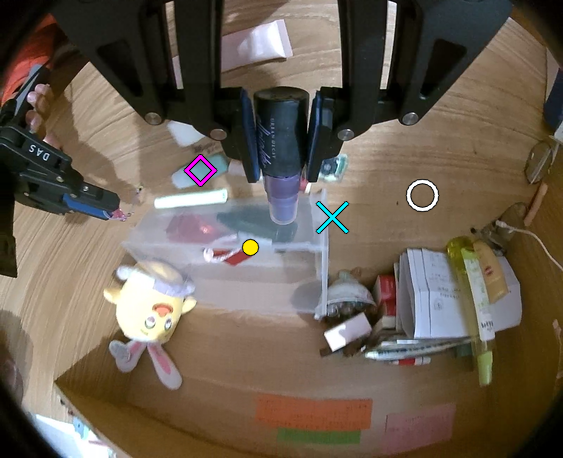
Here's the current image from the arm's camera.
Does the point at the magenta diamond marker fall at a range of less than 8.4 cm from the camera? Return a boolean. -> False
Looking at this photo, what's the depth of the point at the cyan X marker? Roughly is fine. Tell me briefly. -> About 26 cm from the camera.
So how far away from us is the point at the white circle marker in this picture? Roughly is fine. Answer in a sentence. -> I'd estimate 21 cm.
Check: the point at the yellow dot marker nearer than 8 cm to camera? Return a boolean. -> False
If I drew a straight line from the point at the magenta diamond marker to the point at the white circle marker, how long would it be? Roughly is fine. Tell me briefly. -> About 25 cm.
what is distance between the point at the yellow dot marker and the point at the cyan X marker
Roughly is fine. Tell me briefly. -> Best guess: 12 cm.
